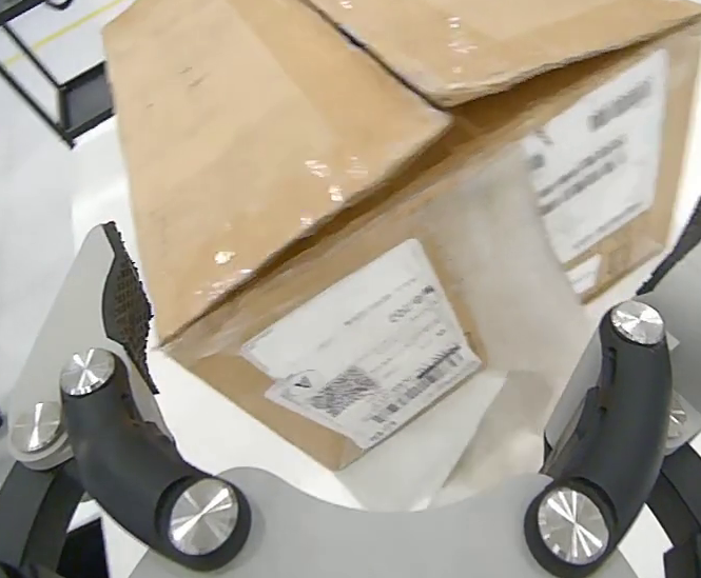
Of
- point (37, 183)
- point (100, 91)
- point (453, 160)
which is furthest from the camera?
point (37, 183)

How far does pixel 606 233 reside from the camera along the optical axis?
257 mm

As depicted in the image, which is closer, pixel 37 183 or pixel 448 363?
pixel 448 363

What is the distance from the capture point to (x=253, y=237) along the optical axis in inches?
7.33

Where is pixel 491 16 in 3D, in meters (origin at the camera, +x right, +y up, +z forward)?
(0.059, 0.118, 0.202)

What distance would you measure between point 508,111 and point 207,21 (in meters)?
0.218

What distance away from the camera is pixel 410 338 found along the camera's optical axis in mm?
245

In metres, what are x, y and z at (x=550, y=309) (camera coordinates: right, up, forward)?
(0.083, -0.011, 0.217)

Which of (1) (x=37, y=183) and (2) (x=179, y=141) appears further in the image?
(1) (x=37, y=183)

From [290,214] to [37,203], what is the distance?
2.213m

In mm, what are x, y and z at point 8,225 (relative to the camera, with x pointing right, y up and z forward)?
(-1281, 235, 2010)

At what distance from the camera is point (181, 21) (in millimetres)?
322

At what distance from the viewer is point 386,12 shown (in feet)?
0.738

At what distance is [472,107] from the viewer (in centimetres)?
19.0

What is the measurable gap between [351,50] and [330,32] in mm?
26

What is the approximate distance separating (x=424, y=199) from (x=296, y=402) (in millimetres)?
114

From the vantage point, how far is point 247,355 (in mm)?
207

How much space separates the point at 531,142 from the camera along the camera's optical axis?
0.608 ft

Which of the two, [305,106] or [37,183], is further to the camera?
[37,183]

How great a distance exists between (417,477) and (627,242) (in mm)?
173

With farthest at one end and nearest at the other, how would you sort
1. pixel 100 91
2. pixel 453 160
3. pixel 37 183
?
pixel 37 183 > pixel 100 91 > pixel 453 160

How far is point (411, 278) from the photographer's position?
212mm

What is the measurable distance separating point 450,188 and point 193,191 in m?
0.107
